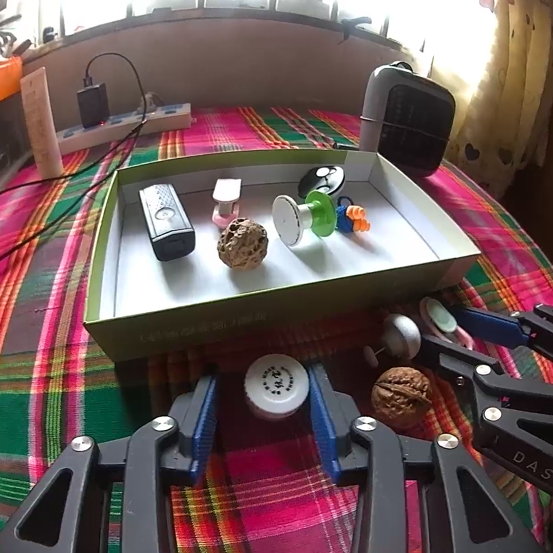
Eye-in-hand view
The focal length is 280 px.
Could you estimate how far the white bottle cap @ (277, 383) is from the camera? Reply in plain English.
Somewhere near 11.0 cm.
Grasp planning: width of the white bottle cap @ (277, 383)? Reply in plain English.
About 2.6 cm.
How far is the box @ (134, 317) from me, looking through this camera? Reply in plain English.
Somewhere near 10.2 cm.
